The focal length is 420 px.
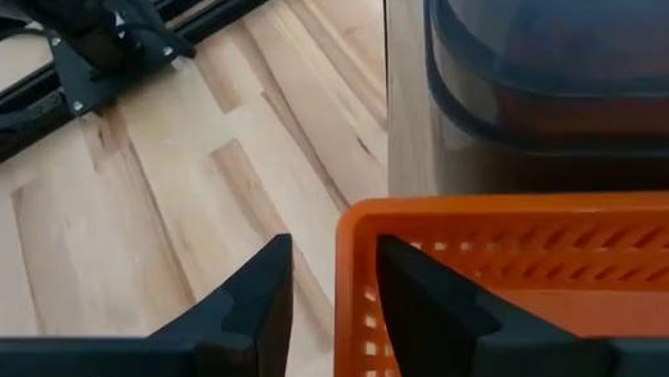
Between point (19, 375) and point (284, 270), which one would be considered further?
point (284, 270)

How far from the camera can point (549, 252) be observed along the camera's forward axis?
13.1cm

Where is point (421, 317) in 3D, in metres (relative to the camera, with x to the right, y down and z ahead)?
(0.016, 0.024, 0.082)

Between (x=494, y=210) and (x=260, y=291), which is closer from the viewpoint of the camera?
(x=260, y=291)

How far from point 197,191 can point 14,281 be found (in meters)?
0.193

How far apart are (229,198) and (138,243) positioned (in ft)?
0.302

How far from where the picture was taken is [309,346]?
309 mm

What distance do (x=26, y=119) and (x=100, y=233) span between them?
159mm

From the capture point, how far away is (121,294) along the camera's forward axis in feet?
1.136

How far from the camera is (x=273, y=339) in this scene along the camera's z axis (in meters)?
0.069

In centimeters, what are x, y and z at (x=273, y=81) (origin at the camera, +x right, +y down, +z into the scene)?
(-6.0, -10.5, 40.4)

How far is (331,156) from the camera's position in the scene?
36.4cm

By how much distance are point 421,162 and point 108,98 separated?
0.353 meters

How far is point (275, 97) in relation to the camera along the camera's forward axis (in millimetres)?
397

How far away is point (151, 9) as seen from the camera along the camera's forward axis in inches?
16.69

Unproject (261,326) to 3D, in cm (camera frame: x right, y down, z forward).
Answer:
(-1.1, 2.0, 6.1)

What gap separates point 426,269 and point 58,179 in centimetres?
43.6

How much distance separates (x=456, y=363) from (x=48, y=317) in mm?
398

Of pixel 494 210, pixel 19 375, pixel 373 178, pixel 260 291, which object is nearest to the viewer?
pixel 19 375

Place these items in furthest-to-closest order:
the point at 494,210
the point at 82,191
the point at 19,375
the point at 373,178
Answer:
the point at 82,191, the point at 373,178, the point at 494,210, the point at 19,375

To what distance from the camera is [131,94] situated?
1.405 ft

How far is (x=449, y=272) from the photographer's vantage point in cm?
8.4

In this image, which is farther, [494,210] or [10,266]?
[10,266]
